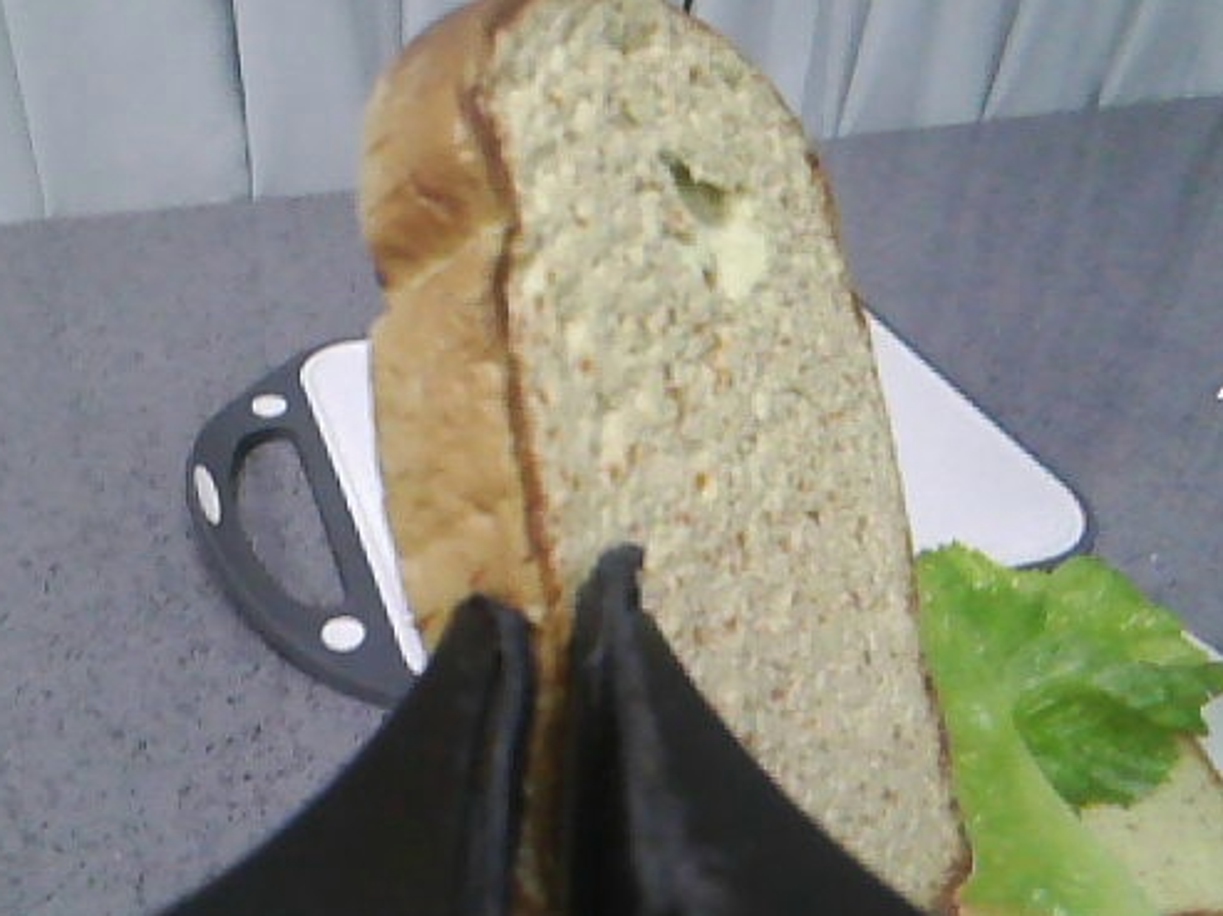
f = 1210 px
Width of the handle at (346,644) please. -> 6.0 centimetres.
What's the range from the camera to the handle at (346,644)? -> 43.3 centimetres.
